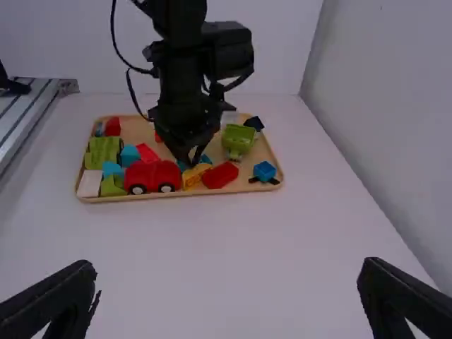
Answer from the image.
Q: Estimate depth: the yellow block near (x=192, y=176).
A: 48.6 centimetres.
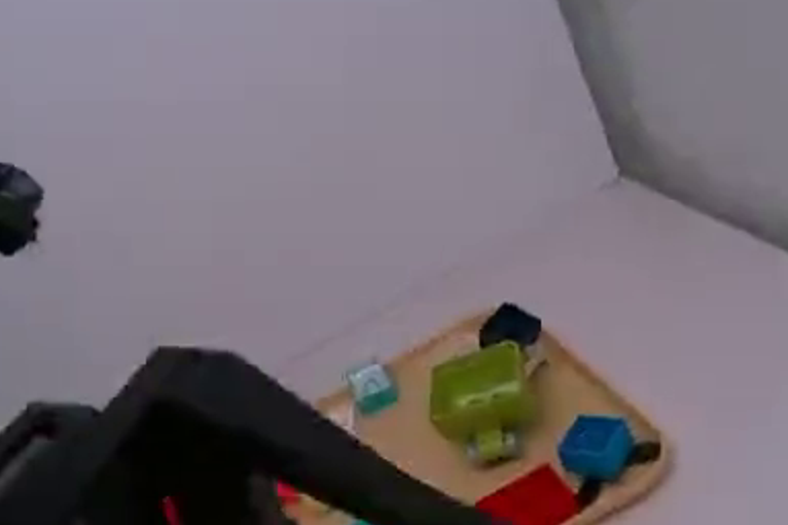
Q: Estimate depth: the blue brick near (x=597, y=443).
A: 46.5 centimetres.
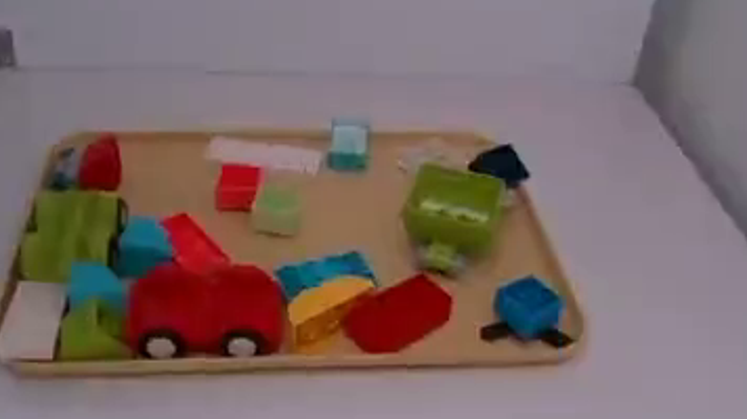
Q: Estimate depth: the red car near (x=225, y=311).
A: 49.8 centimetres.
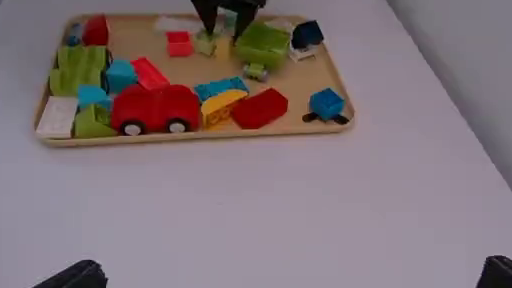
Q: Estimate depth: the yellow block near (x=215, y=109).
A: 45.0 centimetres.
